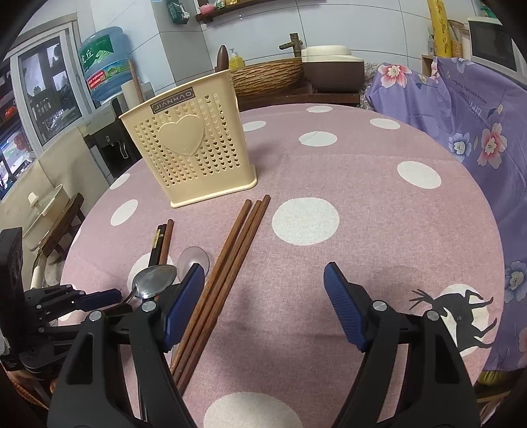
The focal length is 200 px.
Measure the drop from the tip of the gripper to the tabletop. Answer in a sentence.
The tool tip's height over the tabletop is 0.042 meters.
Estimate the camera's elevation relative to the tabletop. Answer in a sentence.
The lens's height over the tabletop is 0.155 meters.
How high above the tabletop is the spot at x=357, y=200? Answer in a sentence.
The spot at x=357, y=200 is 0.000 meters above the tabletop.
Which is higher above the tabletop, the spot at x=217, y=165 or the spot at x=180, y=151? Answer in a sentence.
Of the spot at x=217, y=165 and the spot at x=180, y=151, the spot at x=180, y=151 is higher.
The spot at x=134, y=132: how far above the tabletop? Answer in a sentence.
The spot at x=134, y=132 is 0.126 meters above the tabletop.
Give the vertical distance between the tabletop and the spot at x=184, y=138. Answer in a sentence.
The spot at x=184, y=138 is 0.094 meters above the tabletop.
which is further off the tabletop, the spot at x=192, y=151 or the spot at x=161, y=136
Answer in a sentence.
Of the spot at x=192, y=151 and the spot at x=161, y=136, the spot at x=161, y=136 is higher.
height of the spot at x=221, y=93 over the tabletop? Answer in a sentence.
Relative to the tabletop, the height of the spot at x=221, y=93 is 0.130 meters.
